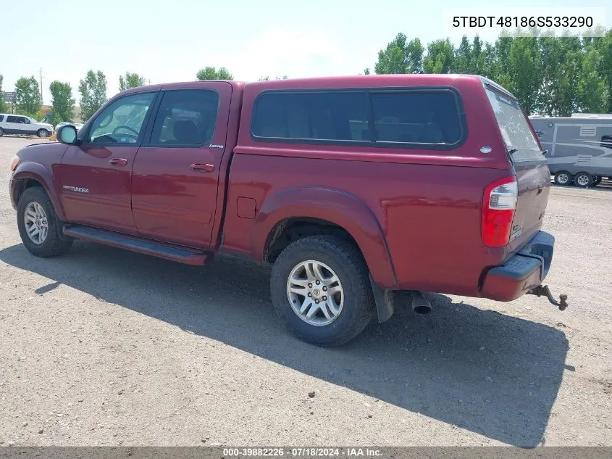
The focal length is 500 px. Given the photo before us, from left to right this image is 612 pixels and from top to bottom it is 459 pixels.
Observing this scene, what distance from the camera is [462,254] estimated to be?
10.8 ft

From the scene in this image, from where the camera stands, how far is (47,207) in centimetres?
582

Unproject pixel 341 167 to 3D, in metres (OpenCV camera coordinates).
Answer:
(0.26, -0.46, 3.69)

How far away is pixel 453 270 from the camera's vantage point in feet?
11.0

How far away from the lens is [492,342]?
13.7ft

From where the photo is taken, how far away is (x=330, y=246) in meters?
3.79

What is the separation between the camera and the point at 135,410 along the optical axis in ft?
9.80

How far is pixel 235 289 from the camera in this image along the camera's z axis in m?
5.20

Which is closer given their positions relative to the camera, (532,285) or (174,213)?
(532,285)

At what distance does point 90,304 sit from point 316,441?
2787 millimetres

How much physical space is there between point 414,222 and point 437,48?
50.8 meters

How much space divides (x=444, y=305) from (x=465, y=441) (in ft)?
7.42

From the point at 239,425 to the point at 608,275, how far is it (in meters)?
5.26

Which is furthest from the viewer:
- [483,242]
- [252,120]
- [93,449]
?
[252,120]

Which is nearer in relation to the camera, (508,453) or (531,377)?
(508,453)

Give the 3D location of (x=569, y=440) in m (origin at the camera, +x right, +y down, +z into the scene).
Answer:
(1.51, 1.21, 2.85)

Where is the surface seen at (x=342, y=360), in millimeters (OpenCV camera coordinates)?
(273, 984, 3748)

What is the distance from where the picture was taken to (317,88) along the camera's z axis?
4031mm

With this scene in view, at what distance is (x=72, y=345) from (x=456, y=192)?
3.03 meters

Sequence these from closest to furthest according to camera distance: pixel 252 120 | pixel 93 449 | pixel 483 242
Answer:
pixel 93 449, pixel 483 242, pixel 252 120

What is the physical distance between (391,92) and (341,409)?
88.2 inches

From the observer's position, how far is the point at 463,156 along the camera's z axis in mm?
3266

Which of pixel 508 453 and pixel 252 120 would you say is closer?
pixel 508 453
